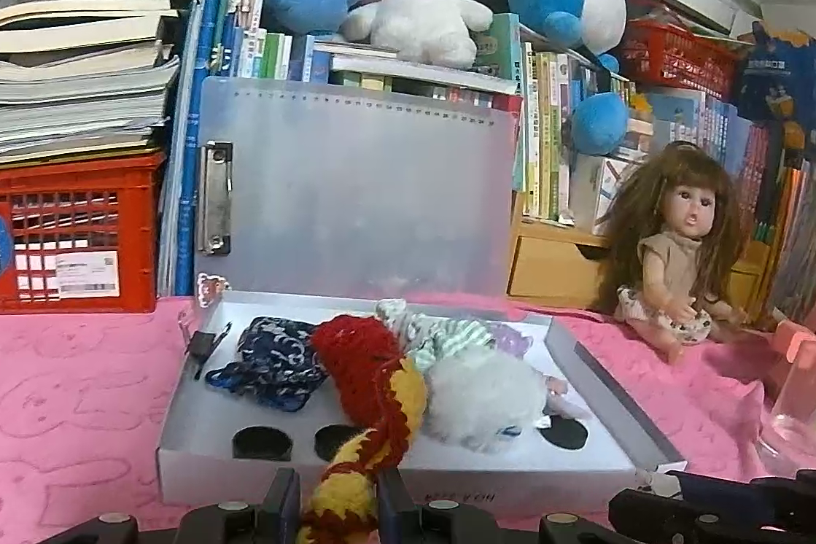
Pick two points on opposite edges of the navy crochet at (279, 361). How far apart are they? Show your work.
Physical size ≈ 6.6 cm
Opposite edges: (237, 347), (326, 378)
Size in the image = √((326 - 237)² + (378 - 347)²) = 94 px
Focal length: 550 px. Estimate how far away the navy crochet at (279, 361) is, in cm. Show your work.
Distance from the camera = focal length · physical size / size in the image = 550 · 6.6 / 94 = 38.6 cm
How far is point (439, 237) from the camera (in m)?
0.546
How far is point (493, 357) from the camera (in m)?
0.358
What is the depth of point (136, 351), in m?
0.413
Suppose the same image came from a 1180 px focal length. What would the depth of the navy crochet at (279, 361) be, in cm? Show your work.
Distance from the camera = focal length · physical size / size in the image = 1180 · 6.6 / 94 = 82.9 cm
